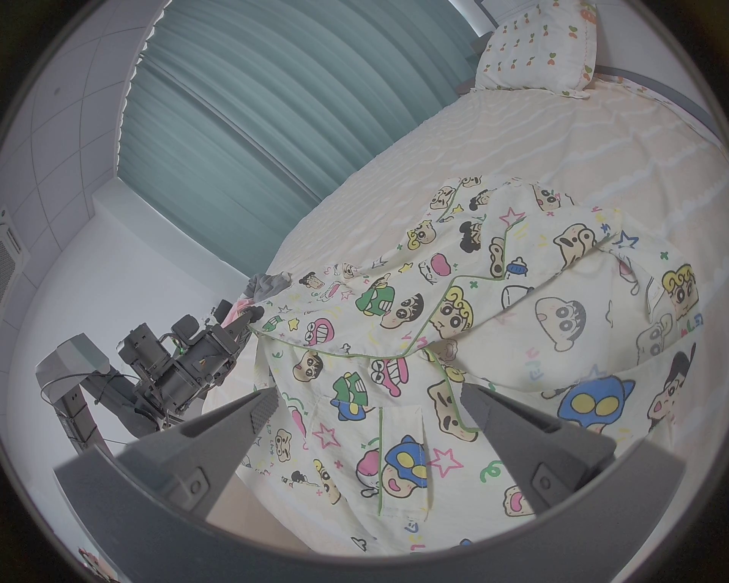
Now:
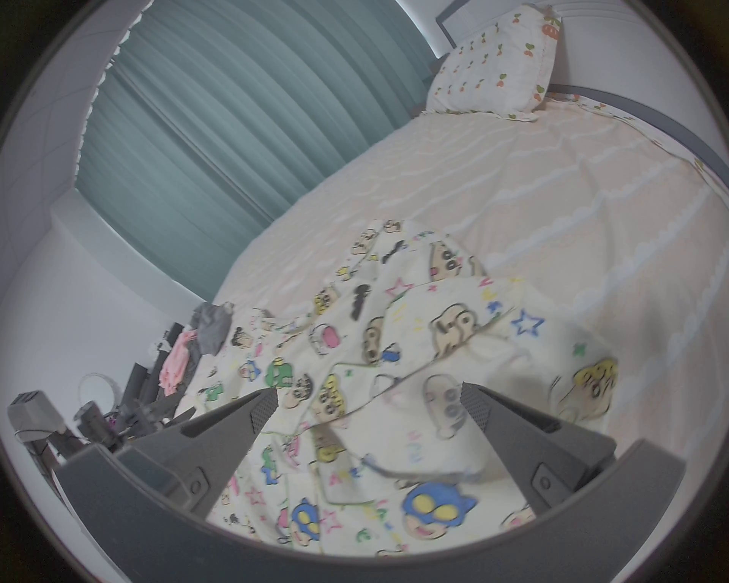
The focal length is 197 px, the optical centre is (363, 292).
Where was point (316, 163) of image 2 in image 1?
[364, 143]
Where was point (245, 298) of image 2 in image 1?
[303, 265]
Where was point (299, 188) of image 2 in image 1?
[347, 168]
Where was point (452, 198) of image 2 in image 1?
[527, 160]
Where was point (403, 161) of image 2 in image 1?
[465, 132]
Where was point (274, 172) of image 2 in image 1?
[322, 153]
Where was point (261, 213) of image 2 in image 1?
[309, 194]
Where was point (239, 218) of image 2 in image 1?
[288, 199]
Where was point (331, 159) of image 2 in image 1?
[379, 139]
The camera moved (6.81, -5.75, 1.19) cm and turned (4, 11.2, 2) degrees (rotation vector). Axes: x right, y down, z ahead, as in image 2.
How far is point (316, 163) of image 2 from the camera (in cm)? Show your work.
In image 1: (364, 143)
Lens distortion: too large to triangulate
Depth ≈ 123.5 cm
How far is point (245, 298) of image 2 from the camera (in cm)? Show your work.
In image 1: (303, 265)
Lens distortion: too large to triangulate
Depth ≈ 60.8 cm
